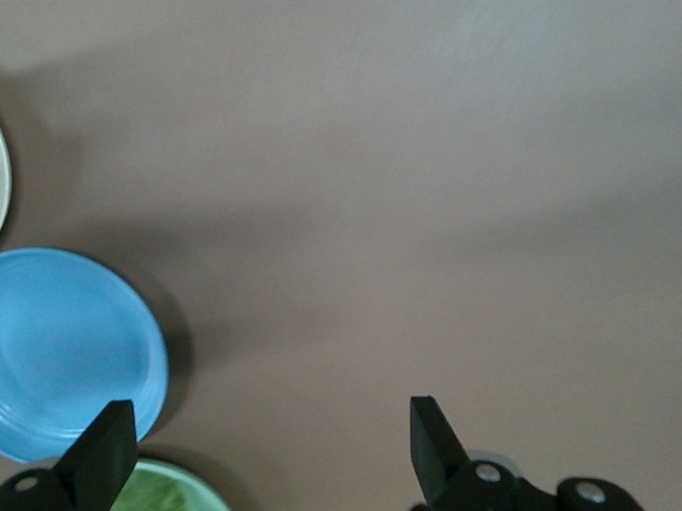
For the tool tip to get to the mint green plate near column 162, row 492, move it 11 centimetres to the left, 20 centimetres down and 23 centimetres forward.
For the fingertips to be even with the blue plate near column 41, row 338, the arm must advance 23 centimetres.
